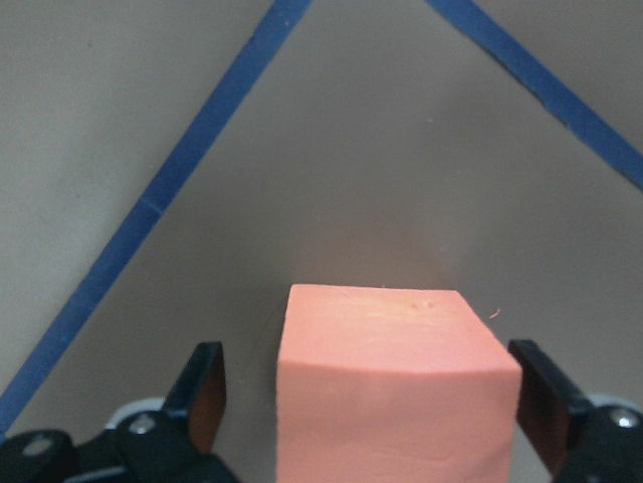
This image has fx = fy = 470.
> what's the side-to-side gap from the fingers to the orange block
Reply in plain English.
For the fingers to line up with the orange block, the hand should shift 0.7 centimeters to the right.
